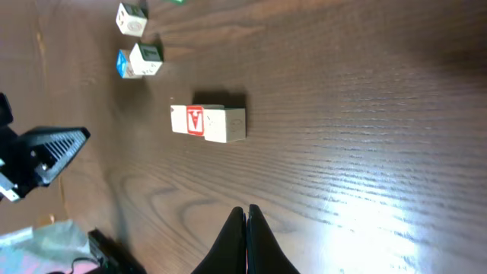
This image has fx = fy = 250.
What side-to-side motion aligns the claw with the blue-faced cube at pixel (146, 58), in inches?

4.9 inches to the left

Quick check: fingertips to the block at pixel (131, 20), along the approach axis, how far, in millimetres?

298 millimetres

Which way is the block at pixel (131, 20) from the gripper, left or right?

left

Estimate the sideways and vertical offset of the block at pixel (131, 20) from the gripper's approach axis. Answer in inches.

6.0 inches to the left, then 3.0 inches up

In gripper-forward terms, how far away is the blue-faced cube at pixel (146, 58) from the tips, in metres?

0.259 metres

